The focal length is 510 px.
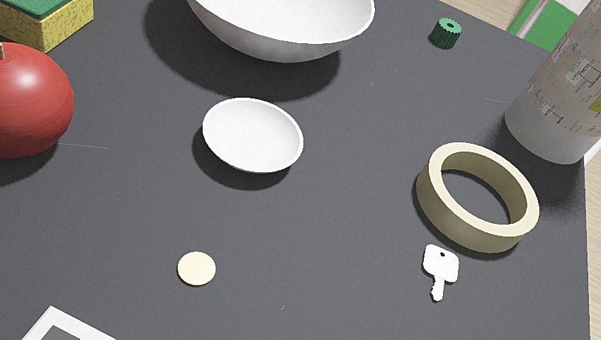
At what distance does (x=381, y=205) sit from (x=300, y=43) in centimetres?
14.7

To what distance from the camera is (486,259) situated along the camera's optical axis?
1.298 feet

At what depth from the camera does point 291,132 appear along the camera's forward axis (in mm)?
411

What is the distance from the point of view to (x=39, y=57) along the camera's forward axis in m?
0.32

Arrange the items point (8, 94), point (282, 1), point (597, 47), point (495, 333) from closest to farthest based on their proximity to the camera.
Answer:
point (8, 94)
point (495, 333)
point (597, 47)
point (282, 1)

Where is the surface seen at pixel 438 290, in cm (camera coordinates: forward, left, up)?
(36.1, -9.8, -8.5)

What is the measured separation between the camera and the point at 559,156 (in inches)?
19.55

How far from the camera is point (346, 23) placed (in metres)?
0.51

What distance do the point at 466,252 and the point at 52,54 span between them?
14.45 inches

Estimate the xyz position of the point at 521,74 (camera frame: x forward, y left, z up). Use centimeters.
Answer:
(59.9, -26.0, 11.2)

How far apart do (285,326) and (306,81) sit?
0.25 m

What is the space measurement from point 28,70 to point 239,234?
166 millimetres

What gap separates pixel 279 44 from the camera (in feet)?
1.37

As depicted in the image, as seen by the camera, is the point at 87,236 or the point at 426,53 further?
the point at 426,53

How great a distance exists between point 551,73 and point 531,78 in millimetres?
32

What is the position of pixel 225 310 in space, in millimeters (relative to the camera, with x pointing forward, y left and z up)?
(311, 46, -86)

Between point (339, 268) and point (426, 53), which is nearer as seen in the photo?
point (339, 268)

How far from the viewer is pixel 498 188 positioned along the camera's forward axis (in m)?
0.45

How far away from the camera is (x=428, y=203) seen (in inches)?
15.94

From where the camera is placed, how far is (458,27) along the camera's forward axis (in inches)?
23.09

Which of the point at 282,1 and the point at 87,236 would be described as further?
the point at 282,1

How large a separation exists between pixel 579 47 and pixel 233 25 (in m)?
0.30

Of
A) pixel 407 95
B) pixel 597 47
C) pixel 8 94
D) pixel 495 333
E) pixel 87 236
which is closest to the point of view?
pixel 8 94
